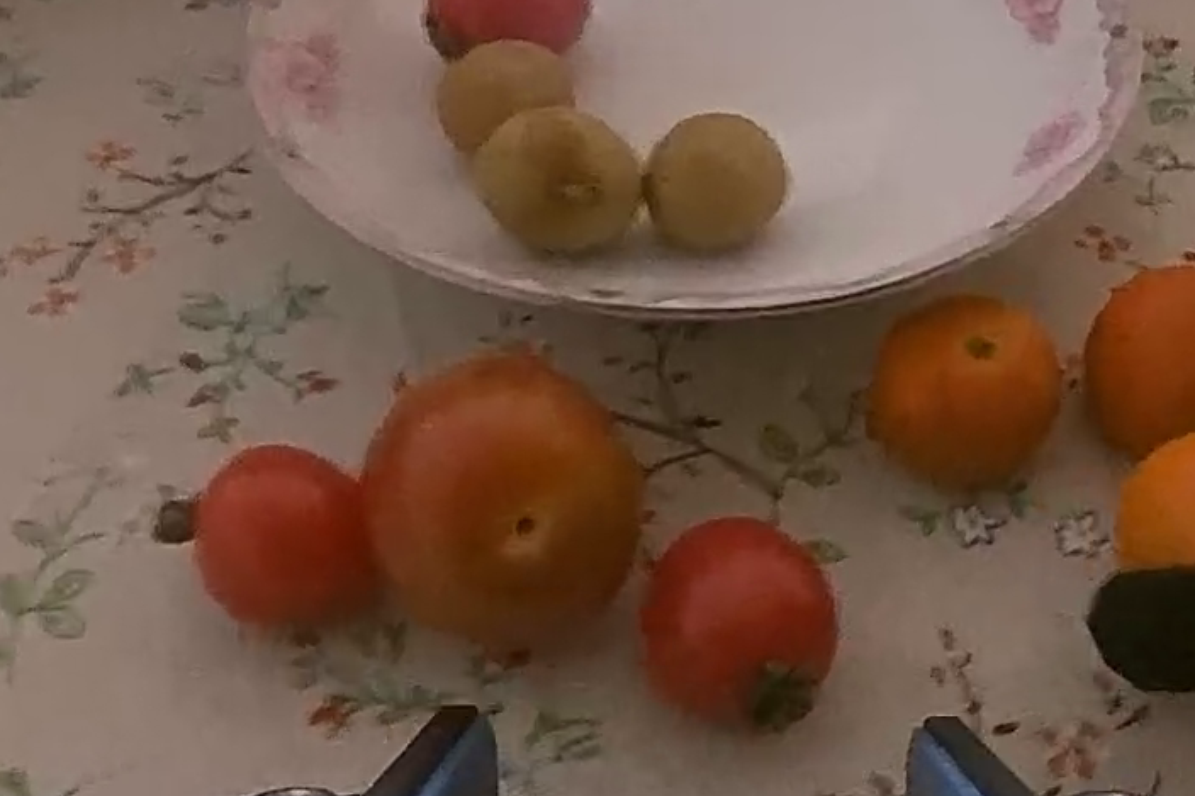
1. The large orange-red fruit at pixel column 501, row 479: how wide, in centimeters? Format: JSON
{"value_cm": 3.9}
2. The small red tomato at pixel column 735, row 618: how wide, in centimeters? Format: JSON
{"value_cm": 2.8}
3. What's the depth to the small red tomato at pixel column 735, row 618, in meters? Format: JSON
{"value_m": 0.176}
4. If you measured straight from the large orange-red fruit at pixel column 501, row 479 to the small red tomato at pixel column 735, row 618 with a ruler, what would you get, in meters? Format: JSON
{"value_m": 0.038}
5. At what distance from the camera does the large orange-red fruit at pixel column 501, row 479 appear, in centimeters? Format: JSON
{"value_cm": 17.3}
